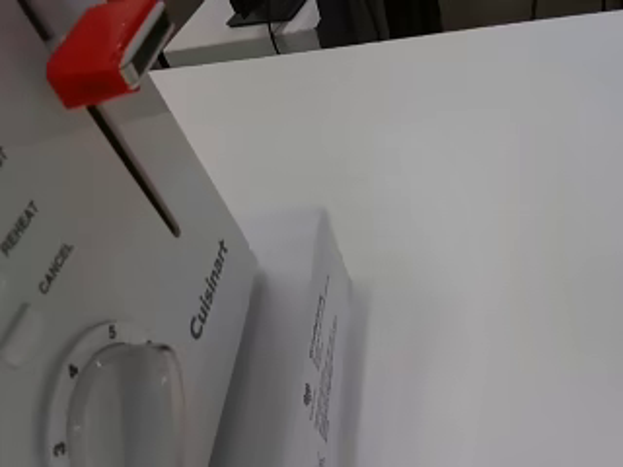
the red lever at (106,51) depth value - 13.9 cm
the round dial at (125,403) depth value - 14.9 cm
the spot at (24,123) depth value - 13.8 cm
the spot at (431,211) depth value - 33.9 cm
